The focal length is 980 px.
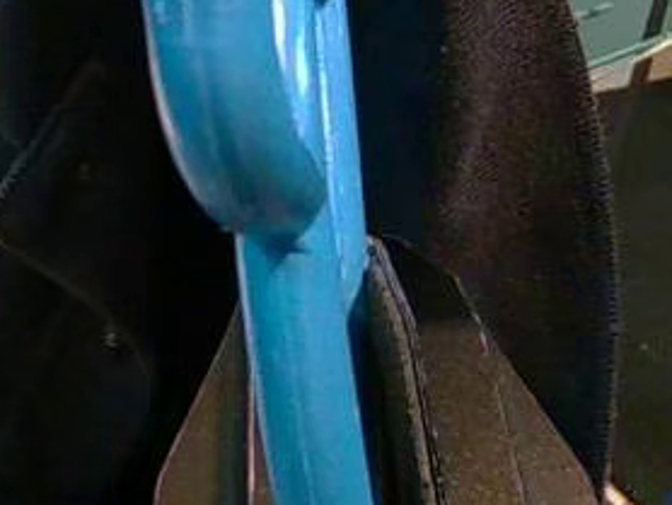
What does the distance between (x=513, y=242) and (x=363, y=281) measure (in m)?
0.047

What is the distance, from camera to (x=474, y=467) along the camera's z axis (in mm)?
73

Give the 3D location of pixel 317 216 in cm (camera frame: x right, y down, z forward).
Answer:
(-0.1, -0.2, 6.5)

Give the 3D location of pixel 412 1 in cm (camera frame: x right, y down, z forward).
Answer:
(0.9, -3.0, 11.4)

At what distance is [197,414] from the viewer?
0.078m

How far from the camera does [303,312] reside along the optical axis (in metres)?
0.065

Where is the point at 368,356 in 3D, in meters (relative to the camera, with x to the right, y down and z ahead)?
(0.002, 0.008, 0.082)

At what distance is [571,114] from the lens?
0.422ft

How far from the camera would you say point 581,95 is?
12.9 cm

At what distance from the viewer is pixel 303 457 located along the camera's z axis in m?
0.067

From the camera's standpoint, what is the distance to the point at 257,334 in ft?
0.215

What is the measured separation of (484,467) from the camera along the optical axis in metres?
0.073

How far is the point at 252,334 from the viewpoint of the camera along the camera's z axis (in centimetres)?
6.6
